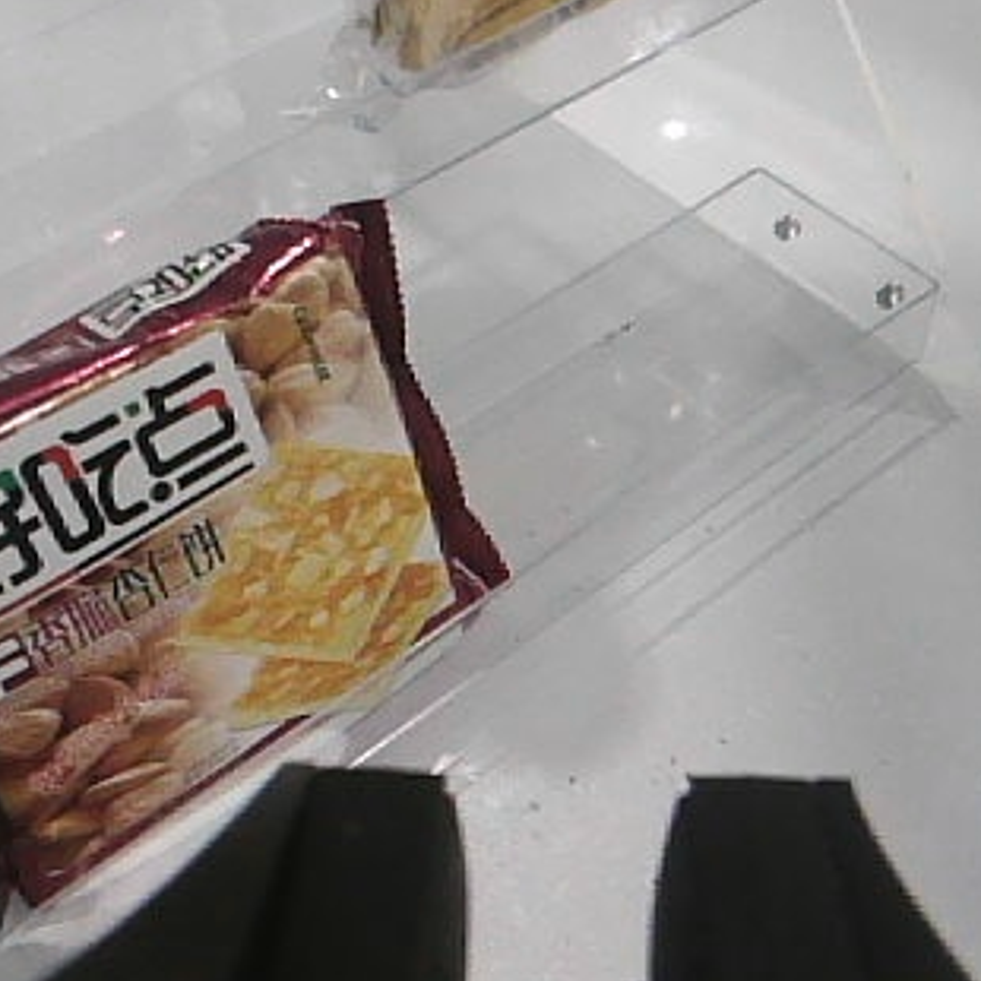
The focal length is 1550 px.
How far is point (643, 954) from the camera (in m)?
0.371
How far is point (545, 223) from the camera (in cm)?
54.3
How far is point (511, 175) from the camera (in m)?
0.560
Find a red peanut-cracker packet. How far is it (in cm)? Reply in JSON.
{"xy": [166, 536], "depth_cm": 33.6}
